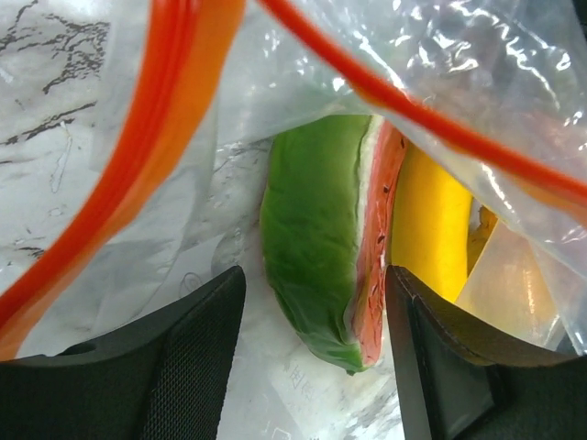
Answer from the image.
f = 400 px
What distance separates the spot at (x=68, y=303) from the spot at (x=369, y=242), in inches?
3.9 inches
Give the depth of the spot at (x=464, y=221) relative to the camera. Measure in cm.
17.4 centimetres
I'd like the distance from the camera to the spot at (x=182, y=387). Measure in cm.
8.9 centimetres
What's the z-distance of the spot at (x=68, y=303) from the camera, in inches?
5.1 inches
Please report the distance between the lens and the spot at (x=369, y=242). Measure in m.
0.140 metres
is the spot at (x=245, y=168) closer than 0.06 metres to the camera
no
